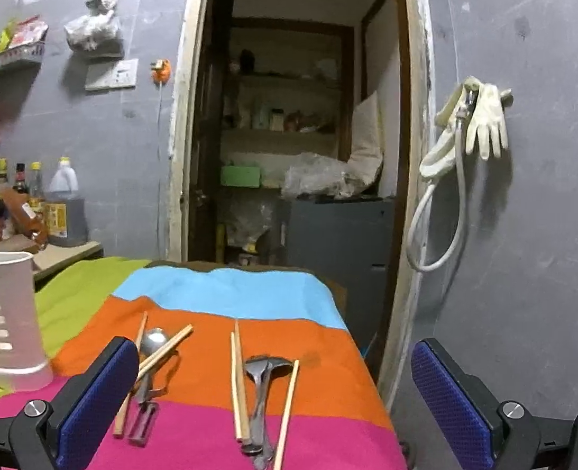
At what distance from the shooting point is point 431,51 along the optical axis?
2.769ft

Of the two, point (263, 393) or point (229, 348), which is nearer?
point (263, 393)

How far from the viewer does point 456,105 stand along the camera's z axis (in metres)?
0.750

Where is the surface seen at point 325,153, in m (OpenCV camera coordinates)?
(0.252, -0.559, 2.173)

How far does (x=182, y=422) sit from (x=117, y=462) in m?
0.071

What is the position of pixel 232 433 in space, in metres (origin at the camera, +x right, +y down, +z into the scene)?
(-0.044, 0.161, 0.225)

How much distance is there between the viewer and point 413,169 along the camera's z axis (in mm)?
937

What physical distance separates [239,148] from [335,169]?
37.83 inches

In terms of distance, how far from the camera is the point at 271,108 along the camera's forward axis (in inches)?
82.14

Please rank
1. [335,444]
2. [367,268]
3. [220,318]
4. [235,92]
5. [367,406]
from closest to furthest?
[335,444], [367,406], [220,318], [367,268], [235,92]

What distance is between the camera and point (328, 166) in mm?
1399

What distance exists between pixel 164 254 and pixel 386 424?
0.784 m

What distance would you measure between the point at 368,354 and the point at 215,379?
1.096m

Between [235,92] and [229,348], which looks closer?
[229,348]

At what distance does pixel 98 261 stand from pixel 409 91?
100.6cm

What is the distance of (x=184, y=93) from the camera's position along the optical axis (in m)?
0.825

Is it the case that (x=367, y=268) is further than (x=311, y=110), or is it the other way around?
(x=311, y=110)

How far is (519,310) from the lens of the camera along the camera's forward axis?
594mm

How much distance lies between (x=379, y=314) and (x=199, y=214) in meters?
0.981

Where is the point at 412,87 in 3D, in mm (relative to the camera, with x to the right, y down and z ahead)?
(395, -469, 906)

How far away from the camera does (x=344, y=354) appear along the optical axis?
0.364m

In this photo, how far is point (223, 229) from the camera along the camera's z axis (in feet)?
6.511

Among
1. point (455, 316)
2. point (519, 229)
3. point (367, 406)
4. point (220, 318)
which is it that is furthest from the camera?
point (455, 316)
